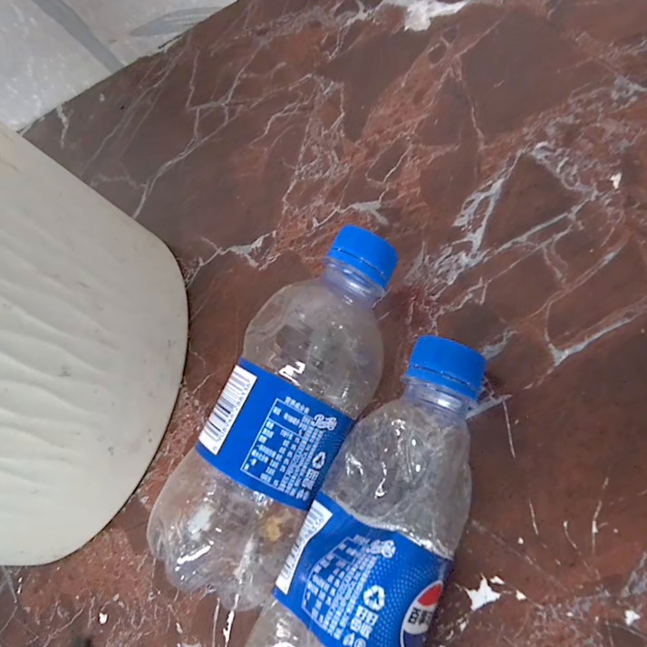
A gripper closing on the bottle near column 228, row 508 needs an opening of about 5.2 centimetres.
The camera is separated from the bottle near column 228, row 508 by 23.9 centimetres.
